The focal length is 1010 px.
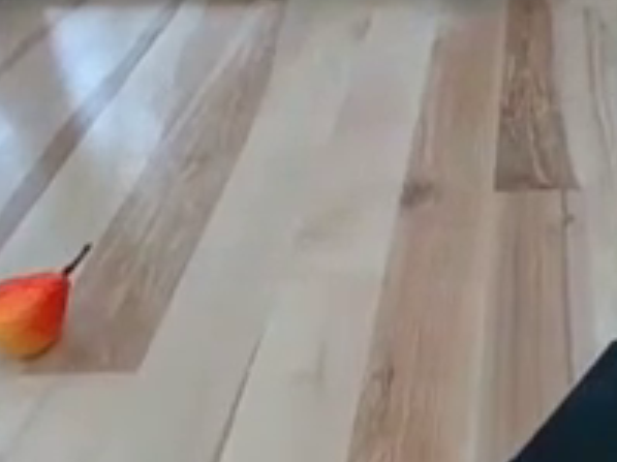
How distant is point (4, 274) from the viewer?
483mm

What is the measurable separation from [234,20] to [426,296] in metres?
0.330

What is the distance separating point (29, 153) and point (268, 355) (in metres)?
0.227

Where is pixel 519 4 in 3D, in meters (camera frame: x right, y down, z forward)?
(0.136, -0.147, 0.642)

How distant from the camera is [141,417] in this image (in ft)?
1.279

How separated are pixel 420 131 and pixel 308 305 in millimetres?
141

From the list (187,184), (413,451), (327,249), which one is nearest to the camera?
(413,451)

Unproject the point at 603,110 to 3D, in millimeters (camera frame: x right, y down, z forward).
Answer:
(153, -64, 512)

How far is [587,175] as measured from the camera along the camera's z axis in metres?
0.465

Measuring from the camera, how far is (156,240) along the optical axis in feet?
1.585

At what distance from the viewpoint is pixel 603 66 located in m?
0.552

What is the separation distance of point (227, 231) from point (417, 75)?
6.45 inches

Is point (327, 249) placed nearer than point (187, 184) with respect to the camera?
Yes

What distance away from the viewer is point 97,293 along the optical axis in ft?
1.499

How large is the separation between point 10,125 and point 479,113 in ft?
0.838

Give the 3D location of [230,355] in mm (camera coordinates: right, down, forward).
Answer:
(-27, 47, 408)

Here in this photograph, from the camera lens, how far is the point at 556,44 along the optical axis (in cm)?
58.7

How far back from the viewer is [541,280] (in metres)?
0.409

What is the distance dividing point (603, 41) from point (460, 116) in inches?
4.52

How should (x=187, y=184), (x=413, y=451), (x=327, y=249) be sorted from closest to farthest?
(x=413, y=451), (x=327, y=249), (x=187, y=184)

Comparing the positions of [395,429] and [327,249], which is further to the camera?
[327,249]

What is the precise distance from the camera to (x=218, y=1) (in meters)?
0.716
